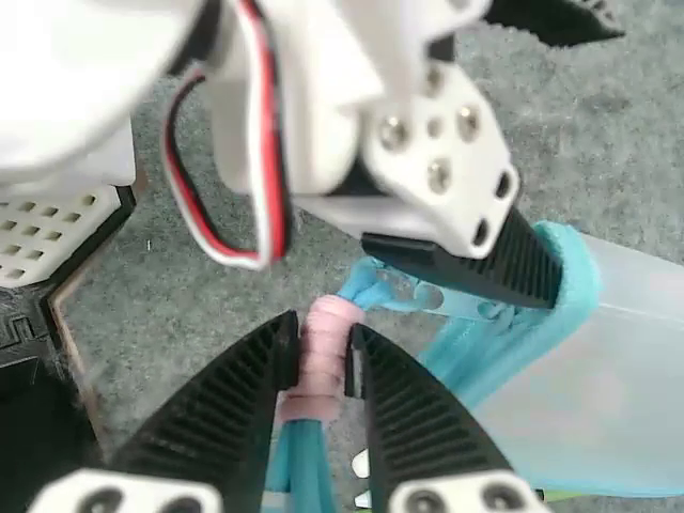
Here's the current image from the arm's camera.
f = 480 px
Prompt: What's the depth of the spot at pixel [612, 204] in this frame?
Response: 249 mm

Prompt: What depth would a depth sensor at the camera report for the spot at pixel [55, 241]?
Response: 199 mm

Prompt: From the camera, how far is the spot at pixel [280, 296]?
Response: 231 mm

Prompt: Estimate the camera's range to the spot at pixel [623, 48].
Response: 242 mm

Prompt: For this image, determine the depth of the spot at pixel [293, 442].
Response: 115 mm

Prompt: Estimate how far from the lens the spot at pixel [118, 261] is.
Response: 218 mm

